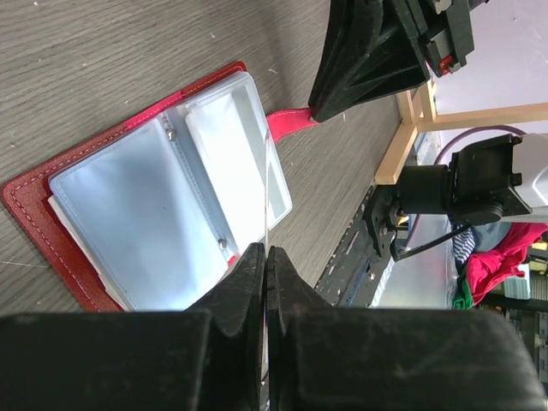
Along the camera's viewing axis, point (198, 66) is 0.209 metres out.
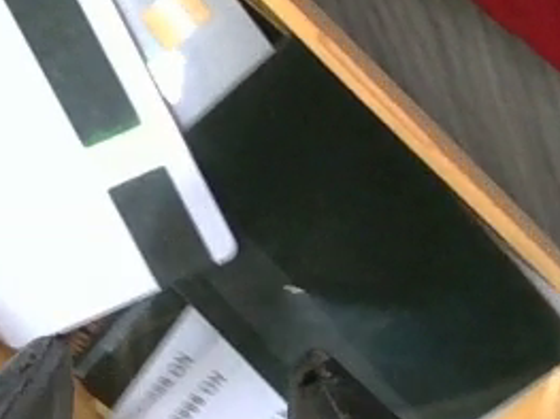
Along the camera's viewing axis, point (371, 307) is 0.184 metres out.
